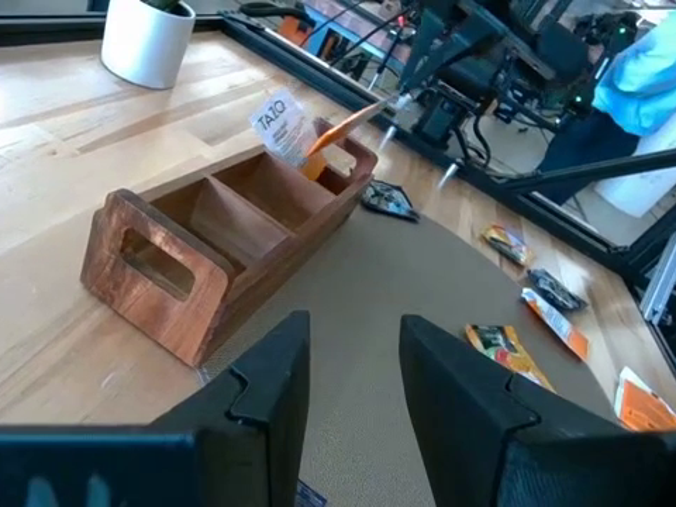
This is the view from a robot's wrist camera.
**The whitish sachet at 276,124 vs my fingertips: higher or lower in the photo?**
higher

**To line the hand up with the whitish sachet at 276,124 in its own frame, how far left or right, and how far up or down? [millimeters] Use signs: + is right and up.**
[-46, 32]

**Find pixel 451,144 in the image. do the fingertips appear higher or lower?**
lower

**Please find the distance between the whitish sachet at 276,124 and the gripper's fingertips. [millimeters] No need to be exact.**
273

